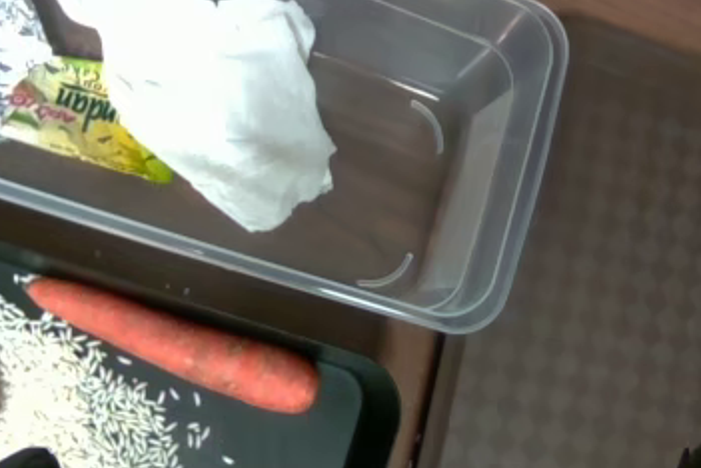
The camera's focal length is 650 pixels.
Physically, the carrot is about 131 mm in length.
To grasp the carrot, the gripper must open about 22 mm.
The straight-line distance between the white tissue at (212, 91) and the carrot at (238, 367) is 123 mm.
The yellow-green packet at (60, 119) sits 290 mm from the camera.
